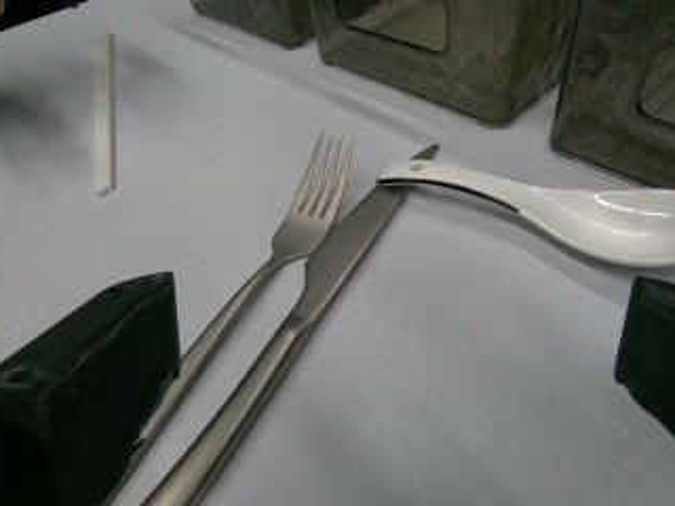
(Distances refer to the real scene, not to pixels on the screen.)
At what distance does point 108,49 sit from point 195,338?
1.096 feet

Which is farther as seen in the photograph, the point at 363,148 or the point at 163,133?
the point at 163,133

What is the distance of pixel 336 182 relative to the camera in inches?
8.50

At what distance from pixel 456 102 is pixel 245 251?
137 mm

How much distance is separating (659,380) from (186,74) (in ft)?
1.14

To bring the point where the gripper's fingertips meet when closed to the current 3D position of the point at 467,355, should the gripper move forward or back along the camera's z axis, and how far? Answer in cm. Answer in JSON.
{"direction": "forward", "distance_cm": 4.3}

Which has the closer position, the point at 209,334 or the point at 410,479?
the point at 410,479

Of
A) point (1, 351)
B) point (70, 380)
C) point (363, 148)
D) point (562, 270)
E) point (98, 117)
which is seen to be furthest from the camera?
point (98, 117)

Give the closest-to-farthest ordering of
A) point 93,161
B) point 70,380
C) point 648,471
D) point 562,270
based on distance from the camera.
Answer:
point 70,380
point 648,471
point 562,270
point 93,161

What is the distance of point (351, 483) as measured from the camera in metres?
0.14

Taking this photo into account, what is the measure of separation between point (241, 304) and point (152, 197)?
99 mm

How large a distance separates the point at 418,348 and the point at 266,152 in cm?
14.7

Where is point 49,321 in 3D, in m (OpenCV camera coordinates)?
(-0.123, 0.029, 0.199)

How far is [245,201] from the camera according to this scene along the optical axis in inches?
9.08

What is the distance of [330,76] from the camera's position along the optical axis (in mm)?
301

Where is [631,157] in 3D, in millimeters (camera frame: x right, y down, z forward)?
(123, -40, 188)

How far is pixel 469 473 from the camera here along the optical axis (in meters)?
0.13

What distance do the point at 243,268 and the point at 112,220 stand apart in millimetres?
88

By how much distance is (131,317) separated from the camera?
0.229ft

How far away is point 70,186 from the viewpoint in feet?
0.88

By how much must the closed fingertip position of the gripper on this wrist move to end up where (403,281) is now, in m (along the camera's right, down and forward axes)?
(0.014, 0.005, 0.069)

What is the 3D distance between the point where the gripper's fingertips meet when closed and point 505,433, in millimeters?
66

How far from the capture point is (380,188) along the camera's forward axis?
0.21 m

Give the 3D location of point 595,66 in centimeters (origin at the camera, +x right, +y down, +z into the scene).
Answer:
(10.2, -7.4, 17.8)

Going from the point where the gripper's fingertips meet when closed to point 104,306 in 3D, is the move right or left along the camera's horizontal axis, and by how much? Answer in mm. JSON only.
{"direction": "left", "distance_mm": 48}

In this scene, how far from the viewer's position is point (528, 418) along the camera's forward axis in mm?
138

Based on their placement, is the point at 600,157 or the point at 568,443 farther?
the point at 600,157
